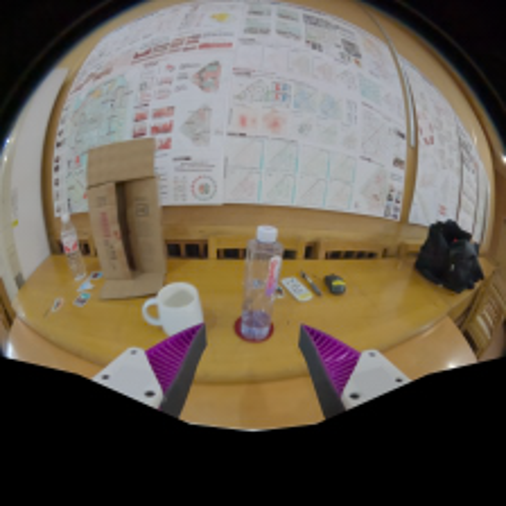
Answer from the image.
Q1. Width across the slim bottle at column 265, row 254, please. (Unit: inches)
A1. 2.1

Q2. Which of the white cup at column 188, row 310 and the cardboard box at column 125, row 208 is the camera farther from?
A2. cardboard box

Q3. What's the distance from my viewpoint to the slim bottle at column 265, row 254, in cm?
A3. 29.4

